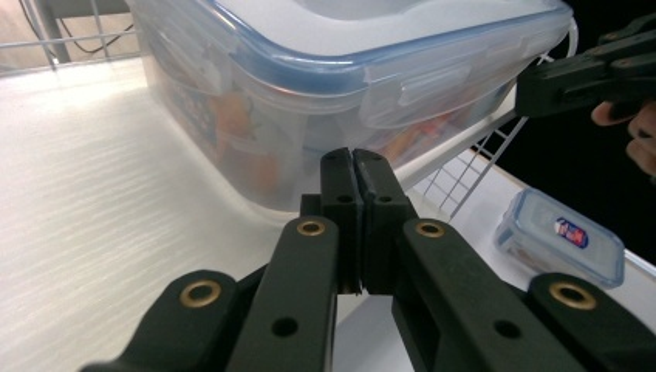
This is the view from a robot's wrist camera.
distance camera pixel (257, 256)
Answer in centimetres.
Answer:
32.6 cm
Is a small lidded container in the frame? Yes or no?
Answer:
yes
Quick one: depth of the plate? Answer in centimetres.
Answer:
I can't find the plate in this picture.
